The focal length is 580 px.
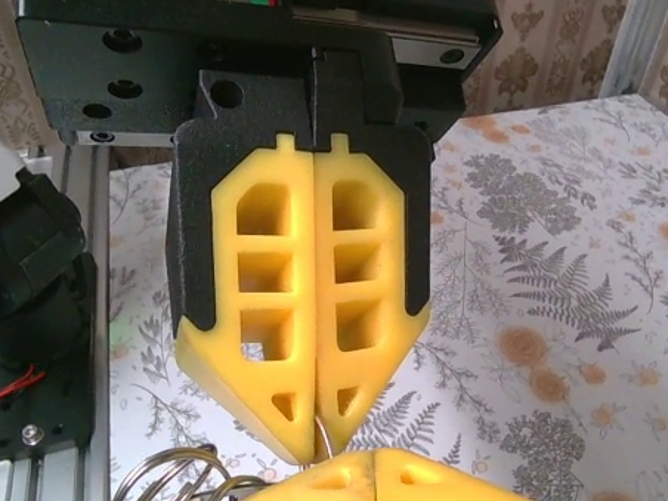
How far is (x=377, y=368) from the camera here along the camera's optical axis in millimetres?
121

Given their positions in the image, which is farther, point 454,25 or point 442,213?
point 442,213

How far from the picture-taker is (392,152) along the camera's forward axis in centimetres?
12.2

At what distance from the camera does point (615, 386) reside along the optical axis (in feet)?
1.420

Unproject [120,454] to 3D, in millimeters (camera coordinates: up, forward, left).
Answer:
(-141, 402, 147)

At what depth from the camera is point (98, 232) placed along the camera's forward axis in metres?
0.575

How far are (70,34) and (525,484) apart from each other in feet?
1.240

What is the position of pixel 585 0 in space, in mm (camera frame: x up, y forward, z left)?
(339, 763, -342)

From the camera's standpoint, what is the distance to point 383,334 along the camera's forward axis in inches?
4.80

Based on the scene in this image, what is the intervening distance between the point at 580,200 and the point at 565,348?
214 millimetres

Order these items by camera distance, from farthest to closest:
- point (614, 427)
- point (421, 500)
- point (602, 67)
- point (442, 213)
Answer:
point (602, 67)
point (442, 213)
point (614, 427)
point (421, 500)

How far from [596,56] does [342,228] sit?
846mm

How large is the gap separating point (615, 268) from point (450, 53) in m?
0.458

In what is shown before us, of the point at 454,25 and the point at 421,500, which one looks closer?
the point at 421,500

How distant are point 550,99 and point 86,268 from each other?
2.250ft

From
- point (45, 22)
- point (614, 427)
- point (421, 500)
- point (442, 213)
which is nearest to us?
point (421, 500)

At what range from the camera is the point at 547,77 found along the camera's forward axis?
82.7 cm

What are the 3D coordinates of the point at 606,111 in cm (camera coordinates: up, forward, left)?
(18.7, 75.6, -36.7)

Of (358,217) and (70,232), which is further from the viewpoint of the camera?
(70,232)

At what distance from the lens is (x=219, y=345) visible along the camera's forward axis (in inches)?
4.31

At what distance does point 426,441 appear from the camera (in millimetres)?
403

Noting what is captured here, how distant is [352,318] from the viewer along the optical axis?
0.413 ft

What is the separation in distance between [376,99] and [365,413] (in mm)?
66
